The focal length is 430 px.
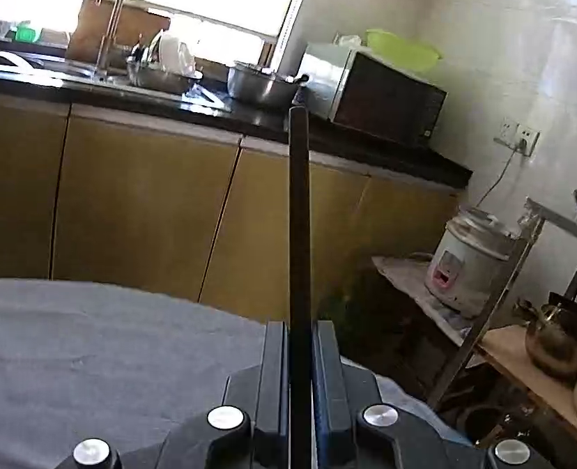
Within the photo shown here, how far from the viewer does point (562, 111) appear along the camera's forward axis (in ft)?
3.65

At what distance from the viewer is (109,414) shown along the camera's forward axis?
35.1 centimetres

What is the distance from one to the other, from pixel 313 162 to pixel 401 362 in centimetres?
79.7

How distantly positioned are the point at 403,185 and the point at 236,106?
57.0 centimetres

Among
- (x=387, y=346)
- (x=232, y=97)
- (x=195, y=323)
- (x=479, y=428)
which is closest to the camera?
(x=195, y=323)

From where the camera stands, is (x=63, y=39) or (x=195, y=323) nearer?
(x=195, y=323)

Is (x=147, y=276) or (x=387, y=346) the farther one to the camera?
(x=387, y=346)

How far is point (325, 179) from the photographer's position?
3.880 ft

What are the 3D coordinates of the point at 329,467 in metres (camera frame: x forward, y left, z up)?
(0.069, -0.007, -0.042)

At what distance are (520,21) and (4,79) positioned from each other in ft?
5.22

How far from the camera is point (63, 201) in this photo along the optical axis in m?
0.90

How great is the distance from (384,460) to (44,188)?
38.98 inches

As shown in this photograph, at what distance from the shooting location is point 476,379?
3.829ft

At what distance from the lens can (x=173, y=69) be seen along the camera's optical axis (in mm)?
1091

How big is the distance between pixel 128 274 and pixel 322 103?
2.654ft

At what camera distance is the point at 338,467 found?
0.224ft

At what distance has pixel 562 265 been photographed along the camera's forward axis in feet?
3.49

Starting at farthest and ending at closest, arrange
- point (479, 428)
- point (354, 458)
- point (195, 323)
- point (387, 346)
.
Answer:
point (387, 346) > point (479, 428) > point (195, 323) > point (354, 458)

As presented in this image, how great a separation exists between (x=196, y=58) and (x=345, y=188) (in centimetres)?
75.0

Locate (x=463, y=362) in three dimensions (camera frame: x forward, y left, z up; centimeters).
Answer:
(79.7, -35.7, -26.4)

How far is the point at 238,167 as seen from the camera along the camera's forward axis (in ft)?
3.47

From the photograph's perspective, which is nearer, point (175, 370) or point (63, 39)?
point (175, 370)

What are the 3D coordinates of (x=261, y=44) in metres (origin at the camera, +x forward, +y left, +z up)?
(1.551, 0.106, 0.736)
